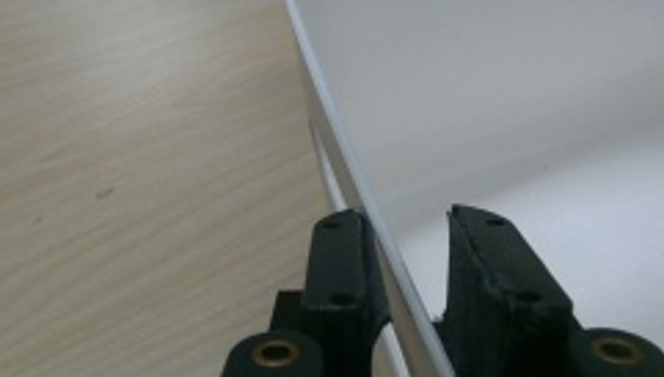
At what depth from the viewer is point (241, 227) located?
27.9 centimetres

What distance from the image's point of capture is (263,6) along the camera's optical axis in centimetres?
36.9

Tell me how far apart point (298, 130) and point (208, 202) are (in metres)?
0.06

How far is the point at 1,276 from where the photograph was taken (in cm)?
27.3

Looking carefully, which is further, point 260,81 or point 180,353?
point 260,81

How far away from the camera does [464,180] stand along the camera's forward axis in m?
0.26

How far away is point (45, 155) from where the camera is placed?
1.025 ft

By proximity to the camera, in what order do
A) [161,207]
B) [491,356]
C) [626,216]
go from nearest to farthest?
[491,356]
[626,216]
[161,207]

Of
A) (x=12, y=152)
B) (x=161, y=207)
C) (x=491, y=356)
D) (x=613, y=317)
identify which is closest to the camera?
(x=491, y=356)

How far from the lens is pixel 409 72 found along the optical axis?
0.731 ft

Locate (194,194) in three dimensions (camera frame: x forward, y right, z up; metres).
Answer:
(0.292, -0.066, -0.003)

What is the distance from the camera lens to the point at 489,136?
0.833 feet

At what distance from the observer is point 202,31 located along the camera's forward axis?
1.179 ft

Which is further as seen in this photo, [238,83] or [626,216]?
[238,83]

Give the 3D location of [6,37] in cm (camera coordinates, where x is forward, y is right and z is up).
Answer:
(36.9, -19.3, 9.0)

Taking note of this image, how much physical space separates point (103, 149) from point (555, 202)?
22.2 centimetres

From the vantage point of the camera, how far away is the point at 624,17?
0.24m

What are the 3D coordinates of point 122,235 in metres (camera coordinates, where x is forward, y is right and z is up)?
(0.281, -0.096, -0.022)

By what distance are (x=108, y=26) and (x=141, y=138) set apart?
3.80 inches

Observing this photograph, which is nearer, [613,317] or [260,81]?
[613,317]

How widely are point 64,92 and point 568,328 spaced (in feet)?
1.07

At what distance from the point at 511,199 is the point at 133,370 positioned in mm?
172

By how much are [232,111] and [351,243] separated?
9.55 inches
